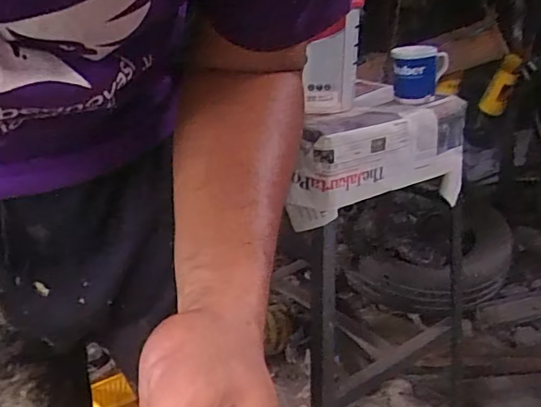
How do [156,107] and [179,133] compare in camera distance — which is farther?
[156,107]

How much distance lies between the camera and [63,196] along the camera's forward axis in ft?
1.567

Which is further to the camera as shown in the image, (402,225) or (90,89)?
(402,225)

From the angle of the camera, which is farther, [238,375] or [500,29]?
[500,29]

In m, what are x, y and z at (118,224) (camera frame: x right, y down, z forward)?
(-0.141, 0.019, 0.504)

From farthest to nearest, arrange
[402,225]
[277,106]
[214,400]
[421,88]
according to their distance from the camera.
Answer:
[402,225], [421,88], [277,106], [214,400]

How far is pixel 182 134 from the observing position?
0.390m

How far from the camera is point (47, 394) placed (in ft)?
1.796

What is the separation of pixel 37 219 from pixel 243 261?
26.0 centimetres

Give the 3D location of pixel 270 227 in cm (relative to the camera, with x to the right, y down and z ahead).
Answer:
(0.0, 1.4, 33.2)

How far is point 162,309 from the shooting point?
0.524 metres

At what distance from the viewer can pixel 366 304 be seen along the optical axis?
5.081 ft

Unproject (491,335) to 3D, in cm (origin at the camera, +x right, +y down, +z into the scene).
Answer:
(60.4, 36.0, 148.0)

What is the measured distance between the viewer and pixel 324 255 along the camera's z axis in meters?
0.803

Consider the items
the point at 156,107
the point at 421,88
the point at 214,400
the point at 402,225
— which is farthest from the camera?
the point at 402,225

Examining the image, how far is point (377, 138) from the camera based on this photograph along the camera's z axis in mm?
794

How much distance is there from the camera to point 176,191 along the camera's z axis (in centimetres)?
37.2

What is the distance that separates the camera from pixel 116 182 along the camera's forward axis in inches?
19.42

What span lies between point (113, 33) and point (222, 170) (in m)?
0.111

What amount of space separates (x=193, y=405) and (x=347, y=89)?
74.1 centimetres

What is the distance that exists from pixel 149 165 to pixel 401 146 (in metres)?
0.454

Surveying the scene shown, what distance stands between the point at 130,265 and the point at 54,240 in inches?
2.88

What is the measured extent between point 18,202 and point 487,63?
1.612 metres
